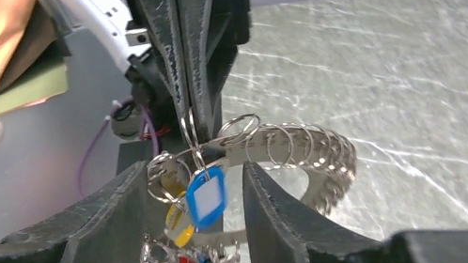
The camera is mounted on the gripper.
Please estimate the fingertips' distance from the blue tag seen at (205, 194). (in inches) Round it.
1 in
